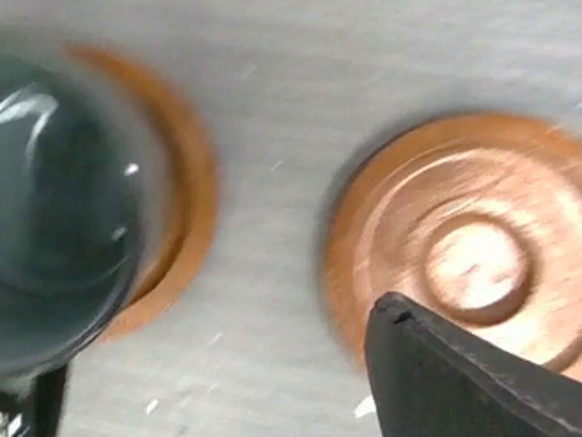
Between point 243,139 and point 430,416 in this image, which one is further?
point 243,139

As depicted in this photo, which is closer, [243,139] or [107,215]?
[107,215]

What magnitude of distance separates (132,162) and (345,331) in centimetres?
12.3

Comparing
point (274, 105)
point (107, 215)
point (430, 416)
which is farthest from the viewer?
point (274, 105)

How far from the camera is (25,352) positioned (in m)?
0.199

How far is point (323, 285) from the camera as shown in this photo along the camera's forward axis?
0.289 m

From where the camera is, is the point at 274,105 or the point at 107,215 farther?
the point at 274,105

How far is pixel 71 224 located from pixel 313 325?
0.097 meters

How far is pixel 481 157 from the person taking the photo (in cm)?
27.8

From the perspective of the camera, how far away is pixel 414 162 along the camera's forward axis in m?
0.277

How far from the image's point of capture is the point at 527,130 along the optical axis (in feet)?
0.910

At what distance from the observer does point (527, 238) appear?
283 mm

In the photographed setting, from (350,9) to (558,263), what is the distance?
11.4 centimetres

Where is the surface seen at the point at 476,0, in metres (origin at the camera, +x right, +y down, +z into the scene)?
(0.063, -0.076, 0.281)

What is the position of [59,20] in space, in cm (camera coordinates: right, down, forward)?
(-8.6, -7.4, 27.5)

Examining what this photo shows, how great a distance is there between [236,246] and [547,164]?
0.110 metres

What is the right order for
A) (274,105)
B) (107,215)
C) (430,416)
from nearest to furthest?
(430,416) < (107,215) < (274,105)

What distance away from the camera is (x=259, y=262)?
288mm

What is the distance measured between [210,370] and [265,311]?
3.1cm

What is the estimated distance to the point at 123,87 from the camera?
26.9 cm

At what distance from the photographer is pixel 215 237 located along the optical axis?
286mm

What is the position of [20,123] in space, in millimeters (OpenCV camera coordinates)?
(-90, -32, 245)

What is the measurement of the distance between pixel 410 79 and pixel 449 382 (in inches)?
7.25
